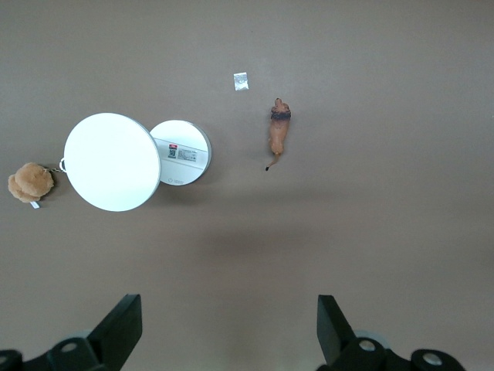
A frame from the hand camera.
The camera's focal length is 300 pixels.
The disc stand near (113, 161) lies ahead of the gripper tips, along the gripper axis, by 8 inches.
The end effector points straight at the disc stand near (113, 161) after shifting 6 inches to the left and 3 inches up.
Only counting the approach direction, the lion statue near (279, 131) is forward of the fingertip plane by 14 inches.
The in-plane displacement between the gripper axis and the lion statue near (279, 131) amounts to 2 inches to the right and 5 inches up.
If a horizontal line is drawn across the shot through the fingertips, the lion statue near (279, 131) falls above it.
